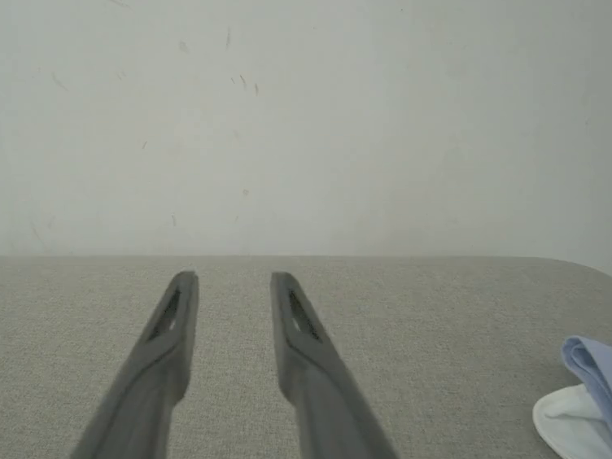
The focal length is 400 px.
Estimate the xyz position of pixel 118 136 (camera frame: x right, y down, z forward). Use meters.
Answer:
(-0.288, -0.145, 0.580)

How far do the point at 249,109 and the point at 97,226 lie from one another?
337mm

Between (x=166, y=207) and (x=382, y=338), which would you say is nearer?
(x=382, y=338)

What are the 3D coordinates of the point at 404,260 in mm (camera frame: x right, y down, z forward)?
(109, 35, 480)

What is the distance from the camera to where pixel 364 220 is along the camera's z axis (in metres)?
0.652

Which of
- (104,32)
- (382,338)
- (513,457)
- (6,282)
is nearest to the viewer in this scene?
(513,457)

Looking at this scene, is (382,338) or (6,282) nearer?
(382,338)

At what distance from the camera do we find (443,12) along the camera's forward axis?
524 millimetres

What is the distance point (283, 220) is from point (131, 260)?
10.31 inches

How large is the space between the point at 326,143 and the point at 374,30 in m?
0.156

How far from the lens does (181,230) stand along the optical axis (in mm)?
655

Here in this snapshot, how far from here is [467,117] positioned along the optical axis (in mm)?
584

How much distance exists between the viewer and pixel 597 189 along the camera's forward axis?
633 millimetres

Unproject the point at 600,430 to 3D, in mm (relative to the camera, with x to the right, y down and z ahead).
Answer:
(182, 125, 274)

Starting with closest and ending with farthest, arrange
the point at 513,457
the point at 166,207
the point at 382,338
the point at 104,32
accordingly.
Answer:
the point at 513,457 < the point at 382,338 < the point at 104,32 < the point at 166,207

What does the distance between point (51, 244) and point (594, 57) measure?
2.827ft

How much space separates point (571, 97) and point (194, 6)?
0.508 meters

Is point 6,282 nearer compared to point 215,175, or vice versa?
point 6,282

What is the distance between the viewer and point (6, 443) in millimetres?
227

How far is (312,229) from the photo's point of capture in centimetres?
65.7

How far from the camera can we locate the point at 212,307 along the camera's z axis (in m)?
0.369

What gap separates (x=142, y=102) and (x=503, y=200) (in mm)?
549

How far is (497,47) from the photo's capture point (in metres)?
0.546
